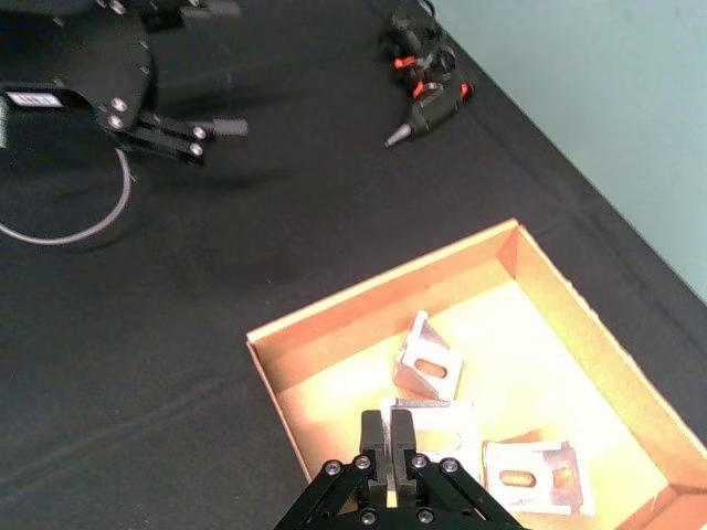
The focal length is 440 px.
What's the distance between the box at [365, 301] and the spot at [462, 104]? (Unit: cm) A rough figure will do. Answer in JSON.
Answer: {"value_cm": 25}
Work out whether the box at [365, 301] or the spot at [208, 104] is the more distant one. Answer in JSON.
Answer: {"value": "spot at [208, 104]"}
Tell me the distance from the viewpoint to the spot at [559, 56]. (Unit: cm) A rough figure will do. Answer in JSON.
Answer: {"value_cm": 68}
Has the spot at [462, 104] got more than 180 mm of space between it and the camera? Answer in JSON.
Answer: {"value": true}
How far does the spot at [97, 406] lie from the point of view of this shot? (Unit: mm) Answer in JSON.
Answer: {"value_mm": 251}
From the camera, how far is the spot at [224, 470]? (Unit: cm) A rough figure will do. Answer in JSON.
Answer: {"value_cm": 24}
